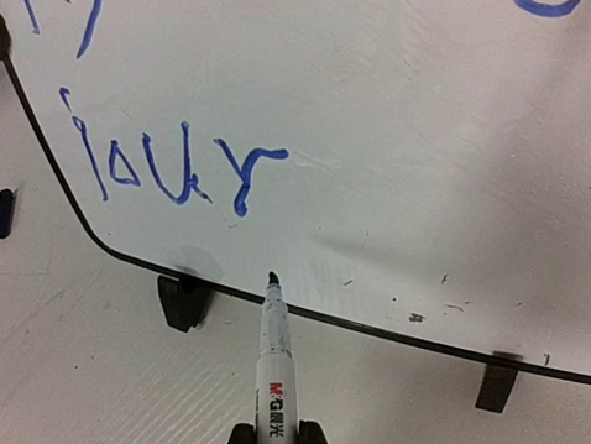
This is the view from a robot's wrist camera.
Could you tell me how far apart the slim white marker located at (273, 372) and the point at (475, 93) really are? about 8.9 centimeters
The point at (360, 298) or the slim white marker located at (273, 372): which one is nearer the camera? the slim white marker located at (273, 372)
Which is at a greater distance from the camera, the point at (241, 177) or the point at (475, 93)? the point at (241, 177)
Compared to the point at (413, 210), how much farther from the lens is the point at (168, 241)? about 6.9 centimeters
Can you measure the point at (360, 298) to the point at (207, 418)? about 10.2 centimeters
What's the length of the vector from the point at (413, 210) to the point at (168, 241)? about 12.3 centimeters
